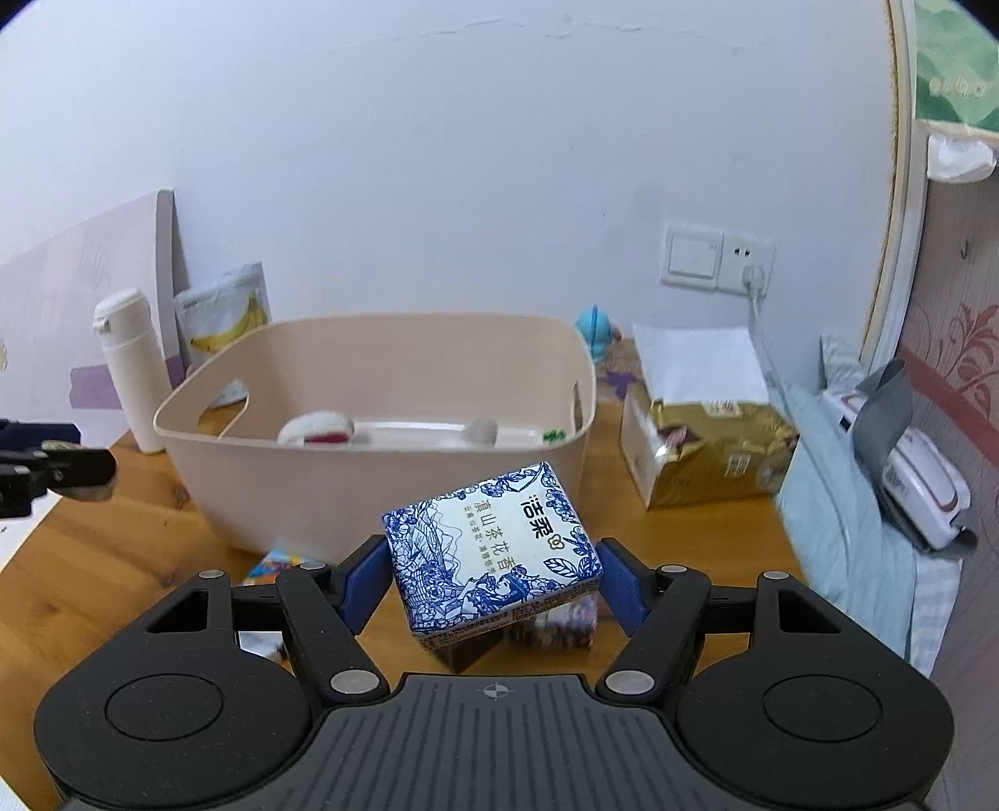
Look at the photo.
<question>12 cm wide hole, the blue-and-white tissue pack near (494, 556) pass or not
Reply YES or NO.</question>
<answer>YES</answer>
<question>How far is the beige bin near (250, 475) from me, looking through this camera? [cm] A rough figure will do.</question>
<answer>approx. 24 cm</answer>
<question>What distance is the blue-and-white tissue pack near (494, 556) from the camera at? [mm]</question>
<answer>approx. 124 mm</answer>
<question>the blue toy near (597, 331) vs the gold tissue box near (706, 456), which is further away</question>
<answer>the blue toy</answer>
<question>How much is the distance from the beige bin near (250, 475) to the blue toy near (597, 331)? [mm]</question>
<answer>approx. 433 mm</answer>
